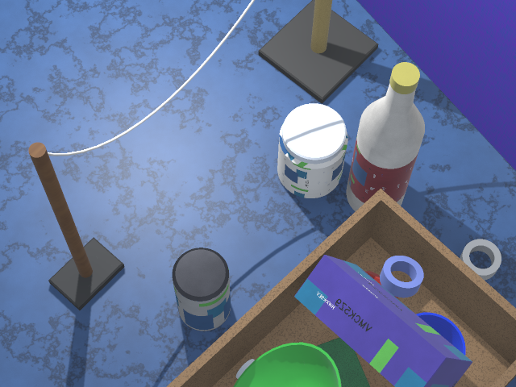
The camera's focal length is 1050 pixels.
Along the viewing direction, how far away is the jar at 312,151?
(A) 60 centimeters
(B) 128 centimeters
(C) 579 centimeters
(D) 273 centimeters

(B) 128 centimeters

Along the viewing direction, how far away is the bottle at 387,141?
(A) 277 centimeters
(B) 181 centimeters
(C) 119 centimeters
(D) 423 centimeters

(C) 119 centimeters

Along the viewing direction, how far away is the spot at pixel 427,290?
(A) 132 centimeters
(B) 258 centimeters

(A) 132 centimeters

